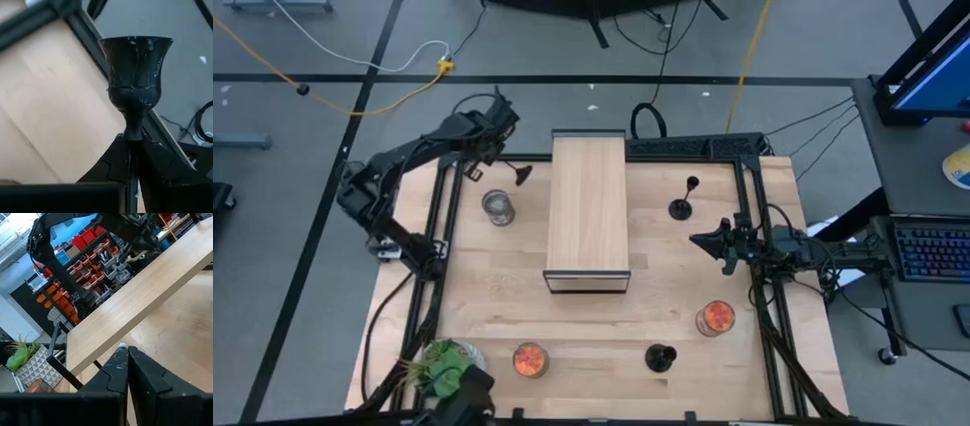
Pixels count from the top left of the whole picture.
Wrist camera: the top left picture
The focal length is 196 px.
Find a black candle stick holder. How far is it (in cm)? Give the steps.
Position in the image: (134, 63)
Edges: (135, 36), (139, 139)
Span in the image = √((139 - 135)² + (139 - 36)²) = 103 px
Physical span ≈ 4.7 cm
Depth = focal length · physical span / span in the image = 196 · 4.7 / 103 = 8.9 cm
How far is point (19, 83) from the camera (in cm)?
21.3
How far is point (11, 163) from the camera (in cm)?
20.7
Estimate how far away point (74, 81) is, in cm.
22.9
